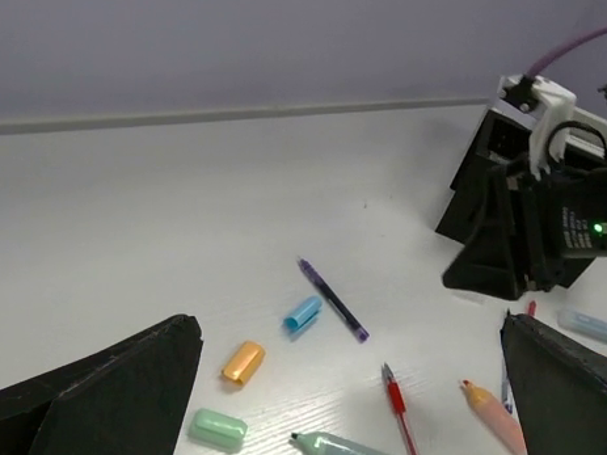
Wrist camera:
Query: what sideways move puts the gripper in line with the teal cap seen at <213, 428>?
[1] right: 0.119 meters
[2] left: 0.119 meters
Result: 2
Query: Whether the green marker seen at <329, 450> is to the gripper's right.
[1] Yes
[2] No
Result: 2
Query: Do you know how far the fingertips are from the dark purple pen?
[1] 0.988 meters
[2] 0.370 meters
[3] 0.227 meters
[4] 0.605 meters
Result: 2
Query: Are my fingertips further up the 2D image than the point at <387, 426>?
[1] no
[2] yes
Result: 2
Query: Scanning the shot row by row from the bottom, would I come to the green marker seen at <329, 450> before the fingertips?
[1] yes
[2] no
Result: 1
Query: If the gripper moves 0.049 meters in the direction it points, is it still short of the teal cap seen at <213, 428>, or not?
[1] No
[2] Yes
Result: 2
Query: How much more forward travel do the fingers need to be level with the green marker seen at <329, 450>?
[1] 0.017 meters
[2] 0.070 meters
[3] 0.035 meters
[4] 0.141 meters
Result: 2
